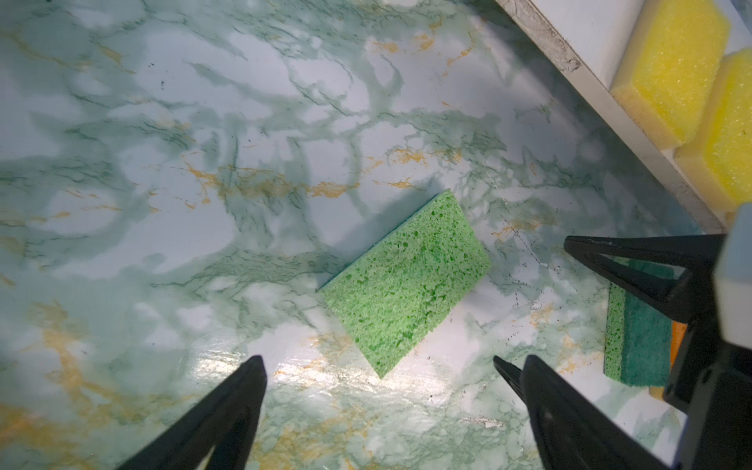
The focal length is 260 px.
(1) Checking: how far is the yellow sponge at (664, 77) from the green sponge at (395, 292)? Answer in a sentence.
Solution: The estimated distance from the green sponge at (395, 292) to the yellow sponge at (664, 77) is 23.4 cm.
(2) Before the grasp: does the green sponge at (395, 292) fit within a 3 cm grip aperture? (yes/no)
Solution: No.
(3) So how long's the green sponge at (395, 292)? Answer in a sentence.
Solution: The true length of the green sponge at (395, 292), not its pixel size, is 11.4 cm.
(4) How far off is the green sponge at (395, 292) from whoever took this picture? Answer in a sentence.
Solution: The z-distance from the camera to the green sponge at (395, 292) is 18.3 cm.
